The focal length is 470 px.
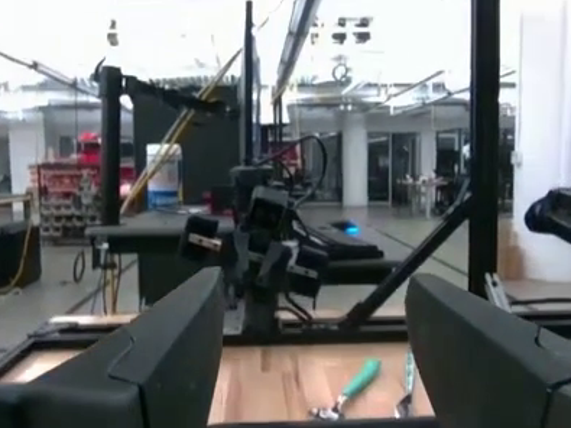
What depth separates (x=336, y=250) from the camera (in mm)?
1195

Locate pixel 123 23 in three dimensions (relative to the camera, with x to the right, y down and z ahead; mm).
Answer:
(-1671, -1960, 4730)

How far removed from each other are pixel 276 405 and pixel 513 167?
389.0 centimetres

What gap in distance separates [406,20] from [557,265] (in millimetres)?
2842

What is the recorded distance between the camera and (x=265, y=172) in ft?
2.06

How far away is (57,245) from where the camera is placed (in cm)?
537.0

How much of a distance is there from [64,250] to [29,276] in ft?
3.91

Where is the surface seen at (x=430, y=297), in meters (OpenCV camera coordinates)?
(0.028, 0.016, 0.093)

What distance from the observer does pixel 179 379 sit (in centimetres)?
7.3

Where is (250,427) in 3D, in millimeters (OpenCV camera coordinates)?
(-38, 230, 505)

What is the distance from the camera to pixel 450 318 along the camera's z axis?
0.280ft

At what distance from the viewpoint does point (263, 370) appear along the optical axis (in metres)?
0.70

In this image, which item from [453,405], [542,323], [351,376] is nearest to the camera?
[453,405]

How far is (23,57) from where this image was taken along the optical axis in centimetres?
475.7

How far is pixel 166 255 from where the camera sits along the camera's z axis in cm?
125.8

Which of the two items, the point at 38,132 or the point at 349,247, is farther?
the point at 38,132

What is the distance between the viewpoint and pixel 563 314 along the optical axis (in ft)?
2.86

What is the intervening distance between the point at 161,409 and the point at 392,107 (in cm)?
529.0

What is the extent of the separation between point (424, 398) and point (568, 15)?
4.06m

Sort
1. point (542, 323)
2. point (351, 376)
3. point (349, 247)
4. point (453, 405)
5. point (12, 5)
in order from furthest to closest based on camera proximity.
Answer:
point (12, 5) → point (349, 247) → point (542, 323) → point (351, 376) → point (453, 405)

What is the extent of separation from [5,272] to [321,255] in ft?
13.94

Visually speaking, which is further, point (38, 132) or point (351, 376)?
point (38, 132)

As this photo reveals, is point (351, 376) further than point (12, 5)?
No
